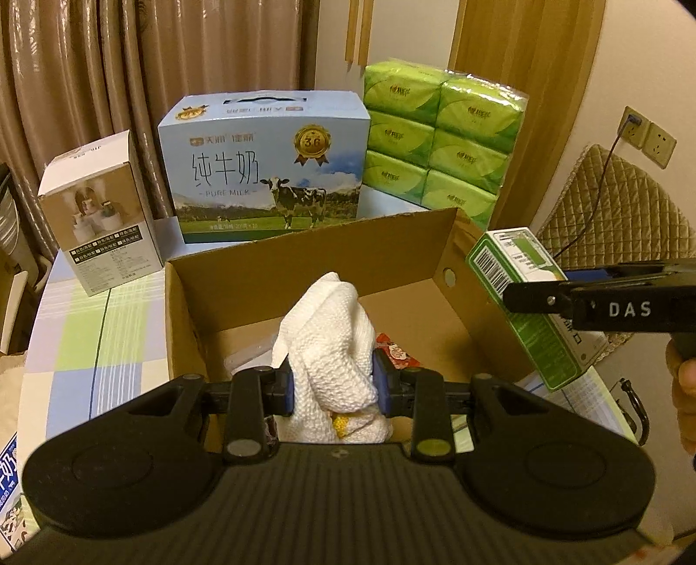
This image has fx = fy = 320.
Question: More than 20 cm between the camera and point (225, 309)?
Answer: Yes.

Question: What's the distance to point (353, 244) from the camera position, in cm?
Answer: 34.9

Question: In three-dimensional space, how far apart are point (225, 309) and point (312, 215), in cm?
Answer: 19.6

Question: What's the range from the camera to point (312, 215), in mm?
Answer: 467

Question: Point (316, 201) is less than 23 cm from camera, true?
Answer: No.

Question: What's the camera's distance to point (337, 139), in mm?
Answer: 384

